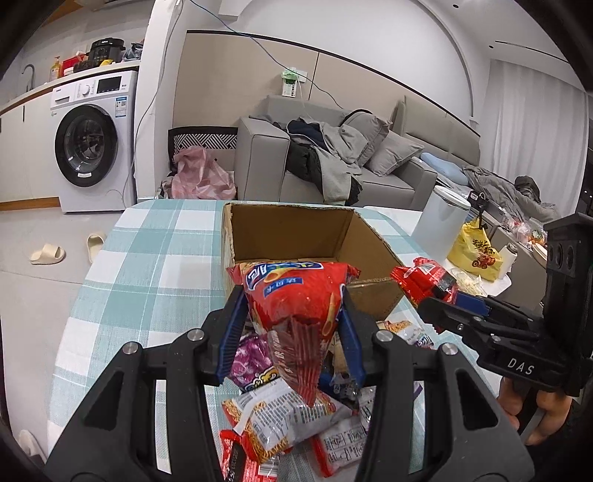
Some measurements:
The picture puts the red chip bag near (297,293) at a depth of 0.094 metres.
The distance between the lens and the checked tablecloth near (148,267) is 0.360 metres.
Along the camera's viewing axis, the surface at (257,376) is 0.216 metres out.
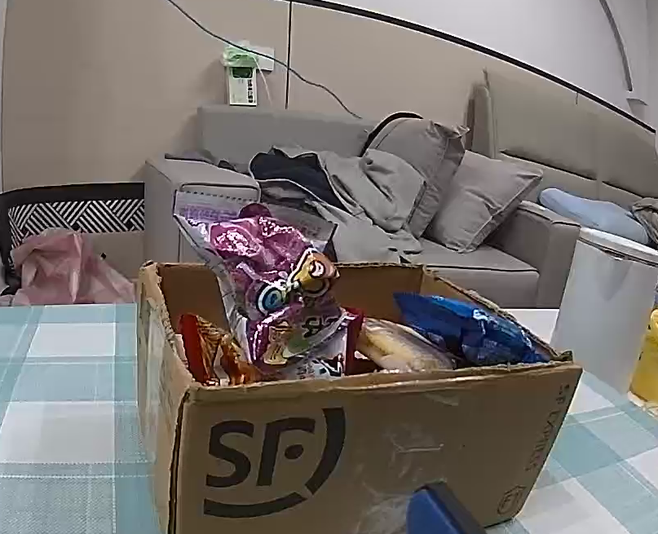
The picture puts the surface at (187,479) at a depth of 0.199 metres.
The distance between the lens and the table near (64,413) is 0.350 metres.
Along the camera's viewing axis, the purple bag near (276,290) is 0.242 metres out.
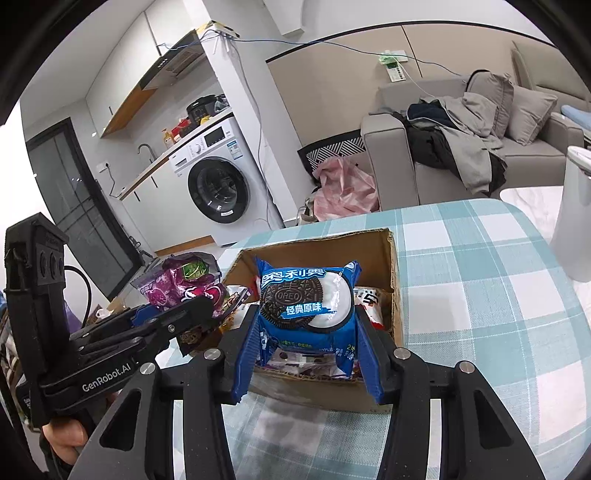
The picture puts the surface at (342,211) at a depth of 1.654 metres.
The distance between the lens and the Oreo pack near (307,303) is 0.115 metres.
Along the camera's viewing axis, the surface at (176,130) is 1.649 metres out.
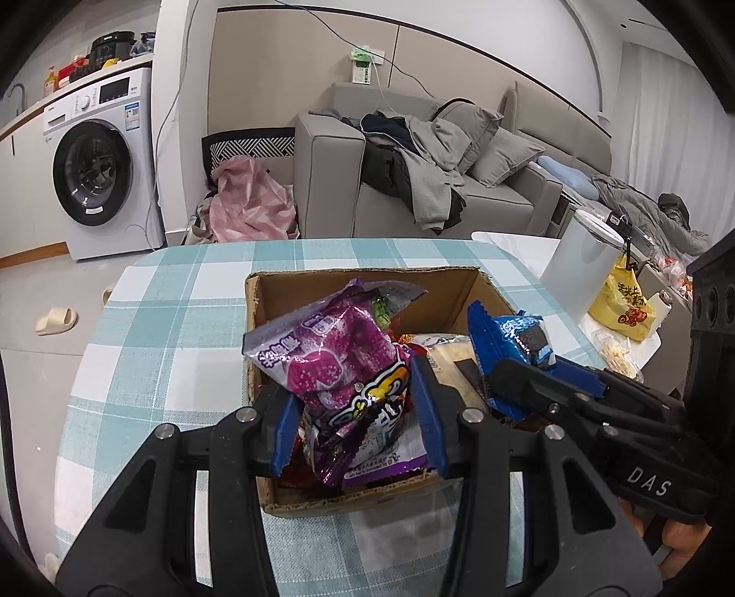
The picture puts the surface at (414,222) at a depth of 1.395 metres.
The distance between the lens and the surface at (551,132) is 1.938 metres.
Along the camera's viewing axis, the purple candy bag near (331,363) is 0.119 metres out.
